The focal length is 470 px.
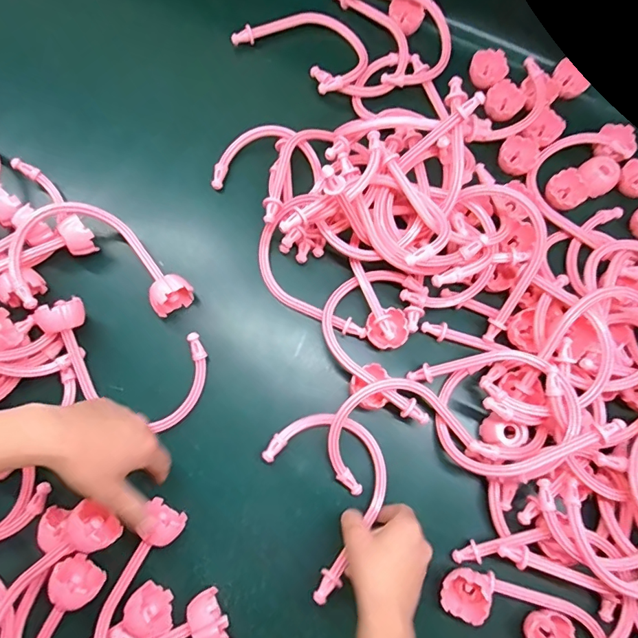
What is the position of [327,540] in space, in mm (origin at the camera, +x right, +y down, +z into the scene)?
(10, 248, 526)

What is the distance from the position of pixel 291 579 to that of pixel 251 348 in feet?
0.862

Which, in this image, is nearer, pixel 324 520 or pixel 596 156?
pixel 324 520

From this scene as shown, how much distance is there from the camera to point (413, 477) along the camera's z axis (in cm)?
56.8

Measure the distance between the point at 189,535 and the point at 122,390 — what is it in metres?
0.182

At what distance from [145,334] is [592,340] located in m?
0.521

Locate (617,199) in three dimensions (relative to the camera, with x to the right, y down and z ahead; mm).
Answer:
(400, -160, 628)

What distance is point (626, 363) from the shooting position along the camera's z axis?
53.3cm

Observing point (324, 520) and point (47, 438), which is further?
point (324, 520)

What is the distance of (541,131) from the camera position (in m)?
0.628

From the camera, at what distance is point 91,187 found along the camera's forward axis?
2.016 ft

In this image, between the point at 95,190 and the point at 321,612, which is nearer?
the point at 321,612

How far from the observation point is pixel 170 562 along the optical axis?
0.515m

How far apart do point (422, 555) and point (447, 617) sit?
0.105 metres

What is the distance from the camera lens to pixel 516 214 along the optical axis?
0.605 m

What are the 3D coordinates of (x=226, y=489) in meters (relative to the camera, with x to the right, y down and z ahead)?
(-0.105, 0.193, 0.532)

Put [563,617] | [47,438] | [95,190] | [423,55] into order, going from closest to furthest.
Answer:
[47,438] < [563,617] < [95,190] < [423,55]

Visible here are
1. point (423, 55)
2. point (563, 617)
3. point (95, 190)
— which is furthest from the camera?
point (423, 55)

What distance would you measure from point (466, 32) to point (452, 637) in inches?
29.80

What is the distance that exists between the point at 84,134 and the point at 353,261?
0.403m

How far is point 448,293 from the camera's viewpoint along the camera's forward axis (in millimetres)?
567

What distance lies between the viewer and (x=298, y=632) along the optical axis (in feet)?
1.646

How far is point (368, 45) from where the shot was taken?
0.708 m
